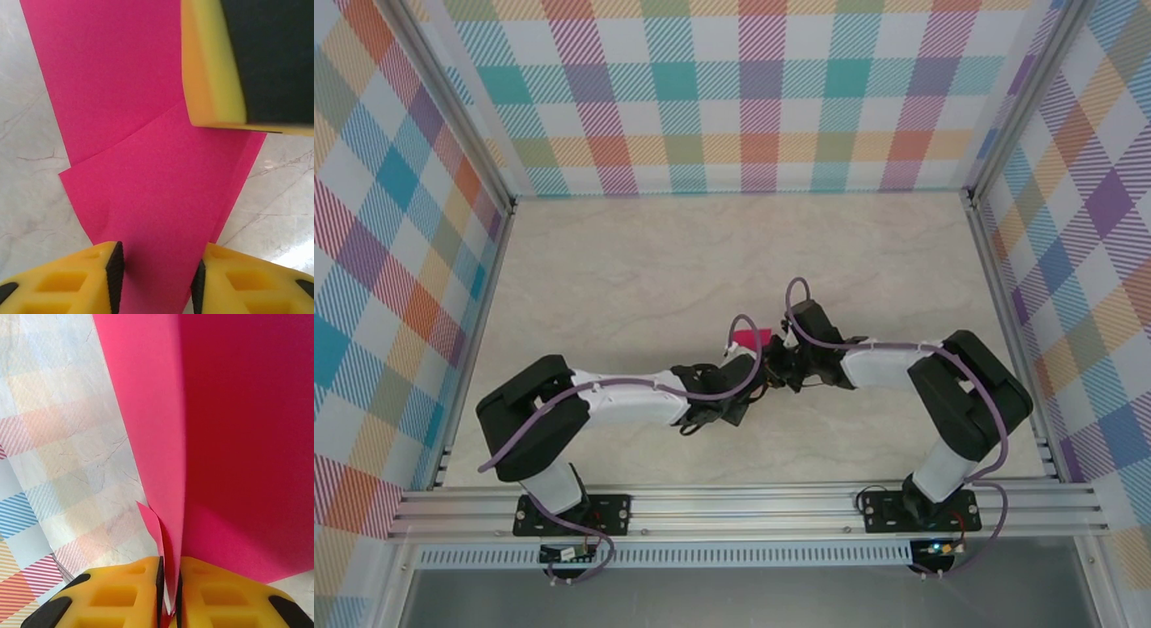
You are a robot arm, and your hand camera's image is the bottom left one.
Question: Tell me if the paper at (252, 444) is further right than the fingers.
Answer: Yes.

